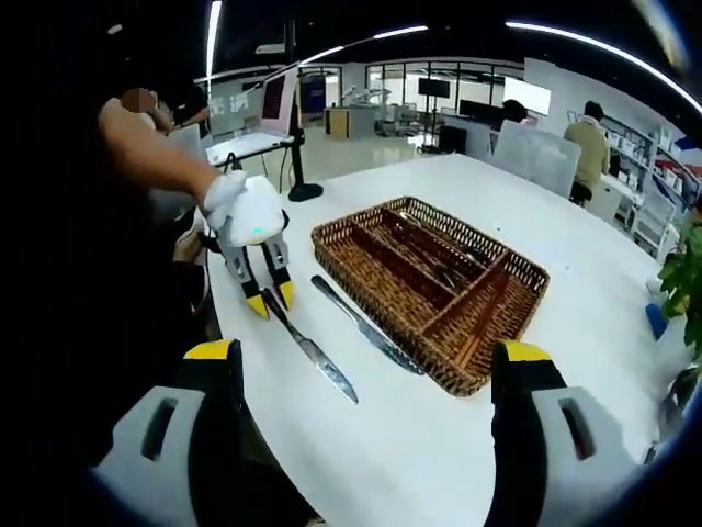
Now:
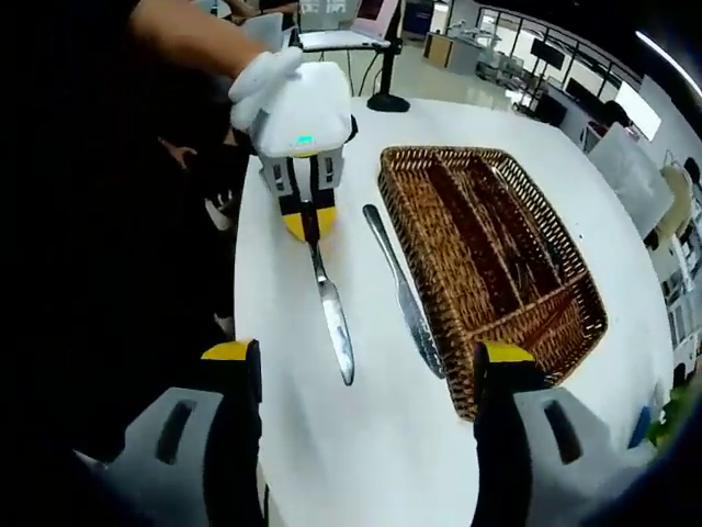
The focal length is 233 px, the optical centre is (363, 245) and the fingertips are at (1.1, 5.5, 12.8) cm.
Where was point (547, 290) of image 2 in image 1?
[476, 277]
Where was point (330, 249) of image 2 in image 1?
[298, 316]
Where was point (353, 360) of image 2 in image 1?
[349, 384]
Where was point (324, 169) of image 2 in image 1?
[274, 253]
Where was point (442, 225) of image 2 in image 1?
[375, 270]
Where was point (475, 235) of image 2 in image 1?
[402, 267]
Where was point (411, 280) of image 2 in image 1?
[366, 316]
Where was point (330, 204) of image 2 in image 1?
[287, 279]
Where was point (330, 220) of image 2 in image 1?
[290, 292]
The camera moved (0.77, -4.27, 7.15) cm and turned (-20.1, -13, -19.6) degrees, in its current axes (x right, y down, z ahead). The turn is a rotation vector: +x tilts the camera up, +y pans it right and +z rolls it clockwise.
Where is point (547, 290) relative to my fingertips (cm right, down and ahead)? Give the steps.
Match in image 1: (476, 277)
Lens distortion: too large to triangulate
Depth by eye ≈ 23.0 cm
Right of the camera ≈ 24.2 cm
Down from the camera ≈ 6.0 cm
From the fingertips = (right, down, depth) − fingertips = (24.2, 6.0, 23.0) − (1.1, 5.5, 12.8) = (23.1, 0.5, 10.2) cm
Between the fingers? no
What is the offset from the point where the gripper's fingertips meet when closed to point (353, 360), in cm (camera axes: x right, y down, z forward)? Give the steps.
Match in image 1: (349, 384)
Lens distortion: too large to triangulate
Depth by eye ≈ 20.2 cm
Right of the camera ≈ -0.9 cm
Down from the camera ≈ 11.0 cm
From the fingertips = (right, down, depth) − fingertips = (-0.9, 11.0, 20.2) − (1.1, 5.5, 12.8) = (-2.0, 5.5, 7.4) cm
Between the fingers? no
